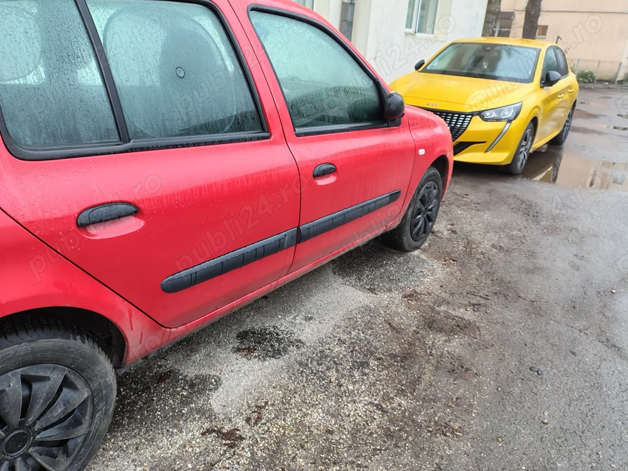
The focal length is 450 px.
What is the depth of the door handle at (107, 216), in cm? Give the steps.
Edges: (76, 220), (136, 207)
Actual size ~ 15.5 cm
Size in the image = sqrt((136 - 76)**2 + (220 - 207)**2) = 61 px
Distance = focal length * actual size / size in the image = 450 * 15.5 / 61 = 114.3 cm
